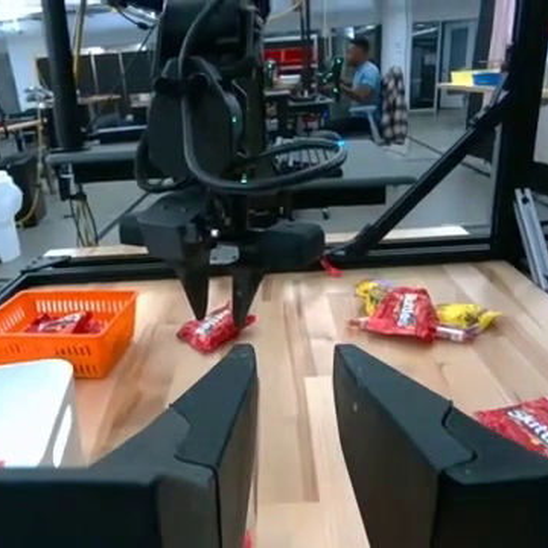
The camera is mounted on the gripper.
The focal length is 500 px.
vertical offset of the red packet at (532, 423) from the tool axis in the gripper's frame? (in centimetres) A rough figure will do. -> 19 cm down.
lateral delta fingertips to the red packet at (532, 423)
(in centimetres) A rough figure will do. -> 21 cm right.
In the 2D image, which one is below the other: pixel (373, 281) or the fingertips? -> The fingertips.
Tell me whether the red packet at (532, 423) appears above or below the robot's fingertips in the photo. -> Below.
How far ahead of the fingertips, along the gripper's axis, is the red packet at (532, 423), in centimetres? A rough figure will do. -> About 23 cm.
